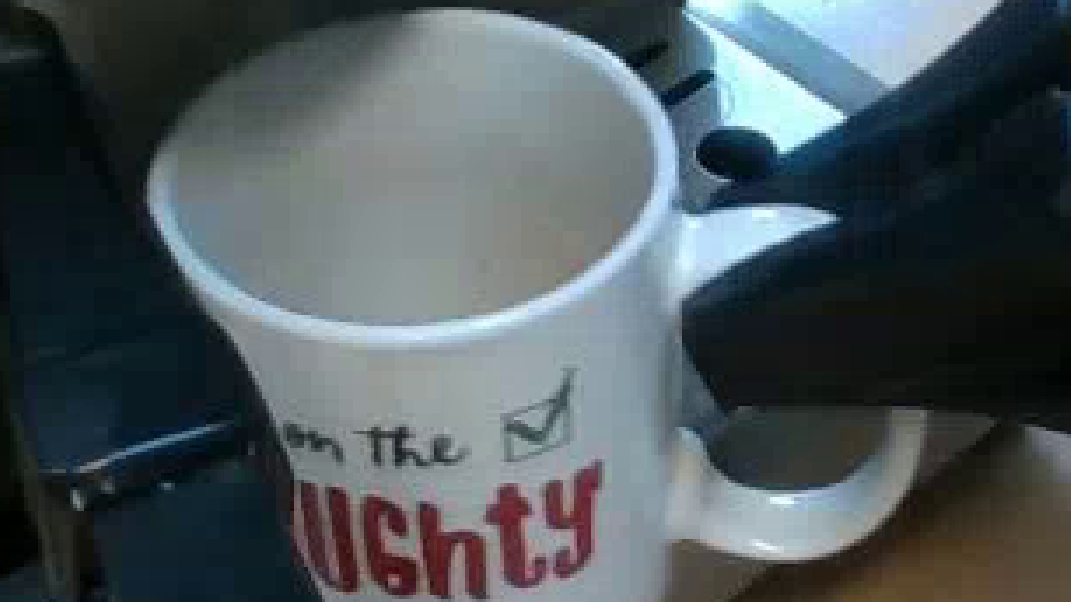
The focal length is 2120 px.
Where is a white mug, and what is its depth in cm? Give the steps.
Pixel: (432, 232)
Endpoints: (392, 20), (664, 596)
Size in the image = sqrt((664 - 392)^2 + (596 - 20)^2) = 637 px
Physical size: about 11.0 cm
Distance from the camera = focal length * physical size / size in the image = 2120 * 11.0 / 637 = 36.6 cm
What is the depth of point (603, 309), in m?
0.316
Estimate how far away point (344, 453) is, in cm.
32.2
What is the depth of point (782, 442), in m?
0.385
